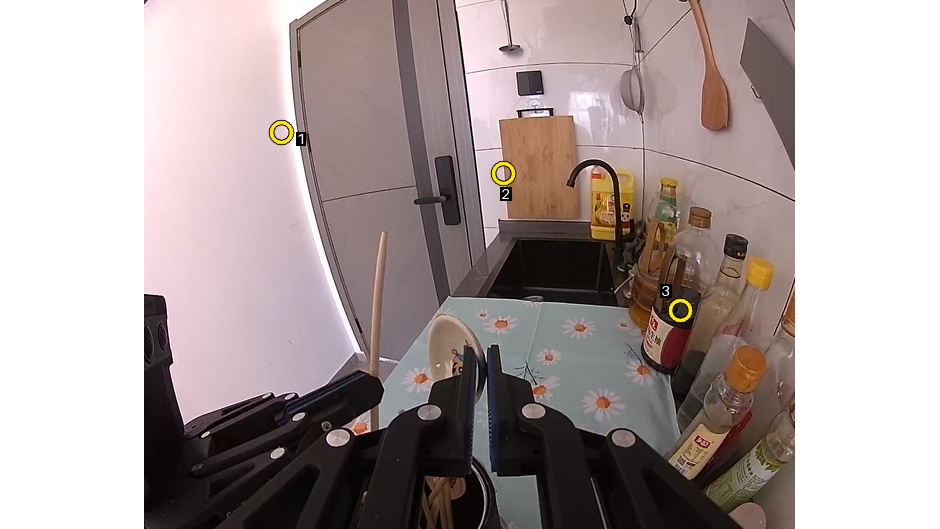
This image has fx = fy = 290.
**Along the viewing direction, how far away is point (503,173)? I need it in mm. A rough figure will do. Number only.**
1014

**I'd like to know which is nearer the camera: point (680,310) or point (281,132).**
point (680,310)

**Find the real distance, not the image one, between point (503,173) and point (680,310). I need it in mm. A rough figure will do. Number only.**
805

